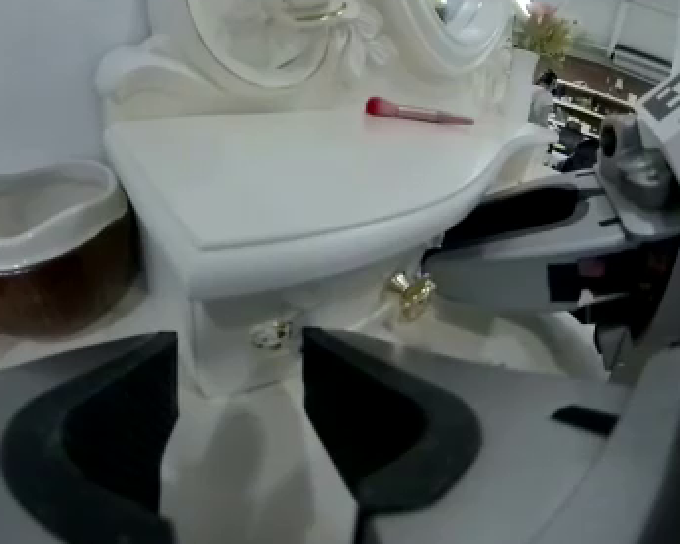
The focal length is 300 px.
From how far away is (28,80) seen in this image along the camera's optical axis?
2.98 inches

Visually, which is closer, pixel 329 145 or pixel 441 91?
pixel 329 145

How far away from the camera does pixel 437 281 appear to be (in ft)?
0.550

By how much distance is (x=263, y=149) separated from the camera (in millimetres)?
120

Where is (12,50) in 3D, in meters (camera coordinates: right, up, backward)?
(-0.158, 0.105, -0.060)

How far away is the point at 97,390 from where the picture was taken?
49 millimetres

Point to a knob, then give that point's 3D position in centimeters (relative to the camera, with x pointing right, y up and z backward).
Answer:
[277,333], at (-2.4, -2.5, -12.1)

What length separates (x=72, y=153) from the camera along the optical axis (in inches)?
4.55

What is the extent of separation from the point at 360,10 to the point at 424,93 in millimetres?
147

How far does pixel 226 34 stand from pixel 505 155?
22.1cm

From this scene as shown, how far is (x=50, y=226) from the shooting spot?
0.074 metres

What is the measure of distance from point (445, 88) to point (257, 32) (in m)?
0.289

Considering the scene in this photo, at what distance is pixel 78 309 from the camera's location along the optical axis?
0.336ft

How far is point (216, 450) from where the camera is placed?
0.107m

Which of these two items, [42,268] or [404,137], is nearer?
[42,268]

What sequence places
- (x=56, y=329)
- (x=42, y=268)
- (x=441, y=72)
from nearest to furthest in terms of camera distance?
(x=42, y=268) < (x=56, y=329) < (x=441, y=72)

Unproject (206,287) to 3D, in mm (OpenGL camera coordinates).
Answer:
(-28, -4, -60)

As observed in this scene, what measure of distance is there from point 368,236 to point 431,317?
0.135 meters
